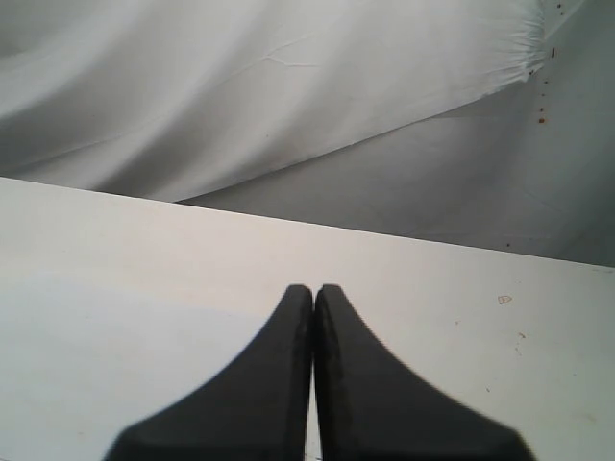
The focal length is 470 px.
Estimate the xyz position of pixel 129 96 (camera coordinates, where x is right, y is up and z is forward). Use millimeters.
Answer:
(-403, 263, 1082)

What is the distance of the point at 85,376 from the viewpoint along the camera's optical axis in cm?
42.6

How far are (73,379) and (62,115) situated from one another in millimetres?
912

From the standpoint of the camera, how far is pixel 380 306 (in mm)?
547

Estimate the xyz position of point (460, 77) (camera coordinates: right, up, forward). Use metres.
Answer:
(0.274, 0.240, 0.848)

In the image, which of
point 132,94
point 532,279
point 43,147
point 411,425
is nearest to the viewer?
point 411,425

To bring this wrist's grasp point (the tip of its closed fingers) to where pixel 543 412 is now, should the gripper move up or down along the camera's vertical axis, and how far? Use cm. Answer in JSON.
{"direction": "down", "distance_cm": 13.5}

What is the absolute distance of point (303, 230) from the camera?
2.433ft

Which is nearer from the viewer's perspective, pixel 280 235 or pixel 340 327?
pixel 340 327

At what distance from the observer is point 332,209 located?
41.28 inches

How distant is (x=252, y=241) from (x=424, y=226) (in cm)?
43.9

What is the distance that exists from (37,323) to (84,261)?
0.457 ft

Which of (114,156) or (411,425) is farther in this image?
(114,156)

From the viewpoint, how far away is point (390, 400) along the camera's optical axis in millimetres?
65

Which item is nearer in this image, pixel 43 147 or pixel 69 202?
pixel 69 202

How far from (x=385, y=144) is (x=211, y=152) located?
1.311 ft

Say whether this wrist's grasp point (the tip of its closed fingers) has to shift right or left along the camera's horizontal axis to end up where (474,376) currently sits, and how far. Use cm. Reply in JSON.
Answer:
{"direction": "right", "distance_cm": 15.3}

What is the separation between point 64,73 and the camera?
110.1 centimetres

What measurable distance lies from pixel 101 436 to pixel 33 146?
1.074 meters

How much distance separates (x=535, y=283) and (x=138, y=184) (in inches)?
36.49

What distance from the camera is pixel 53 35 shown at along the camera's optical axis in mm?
1097

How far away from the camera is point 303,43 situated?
910 millimetres

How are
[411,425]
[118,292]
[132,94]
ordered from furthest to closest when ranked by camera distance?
[132,94]
[118,292]
[411,425]

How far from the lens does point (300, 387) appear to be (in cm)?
7.2

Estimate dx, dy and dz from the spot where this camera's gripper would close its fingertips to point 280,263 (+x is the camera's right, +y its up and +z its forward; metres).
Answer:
(-0.037, -0.036, 0.517)

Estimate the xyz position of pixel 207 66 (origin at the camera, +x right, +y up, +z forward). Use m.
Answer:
(-0.207, 0.302, 0.987)

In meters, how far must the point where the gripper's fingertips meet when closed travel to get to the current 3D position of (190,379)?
0.342
